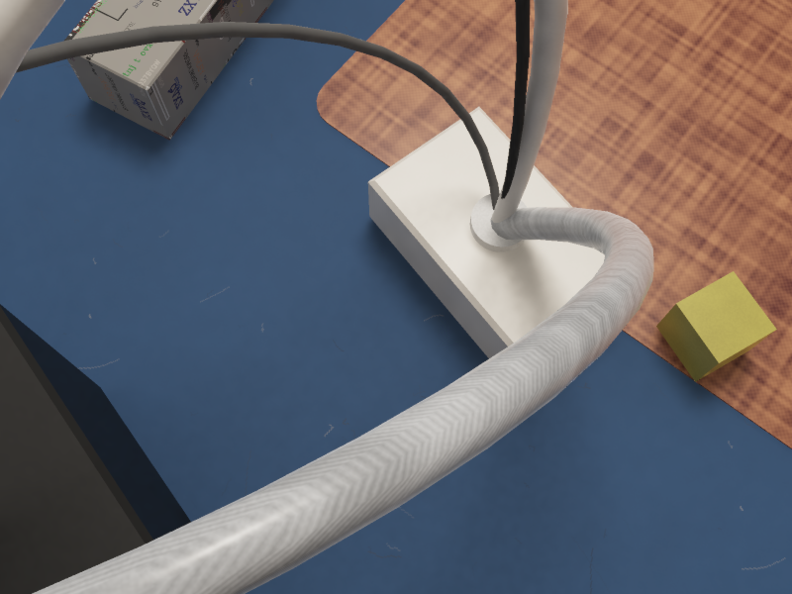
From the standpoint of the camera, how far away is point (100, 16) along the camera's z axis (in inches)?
14.48

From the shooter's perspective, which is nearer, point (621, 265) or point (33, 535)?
point (621, 265)

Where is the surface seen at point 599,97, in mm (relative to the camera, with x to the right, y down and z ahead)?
(92, -90, 402)

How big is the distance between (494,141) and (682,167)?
0.094 m

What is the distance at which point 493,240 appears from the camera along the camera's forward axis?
1.092ft

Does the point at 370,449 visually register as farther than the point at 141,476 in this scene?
No

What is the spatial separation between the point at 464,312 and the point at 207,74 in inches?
6.30

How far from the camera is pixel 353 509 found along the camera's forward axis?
0.407 ft

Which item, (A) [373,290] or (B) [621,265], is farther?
(A) [373,290]

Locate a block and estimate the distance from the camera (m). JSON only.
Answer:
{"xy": [715, 326], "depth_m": 0.335}

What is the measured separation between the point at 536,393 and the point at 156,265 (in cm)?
25.9

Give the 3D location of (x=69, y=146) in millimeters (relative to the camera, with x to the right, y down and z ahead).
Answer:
(-144, -67, 392)

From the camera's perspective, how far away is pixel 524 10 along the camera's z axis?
0.650 feet

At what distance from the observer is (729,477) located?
343 mm

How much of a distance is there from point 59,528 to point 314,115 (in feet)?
0.733

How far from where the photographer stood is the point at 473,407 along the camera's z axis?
13.8 centimetres

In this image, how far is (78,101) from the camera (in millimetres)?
400

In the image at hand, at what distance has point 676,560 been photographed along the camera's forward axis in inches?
13.09
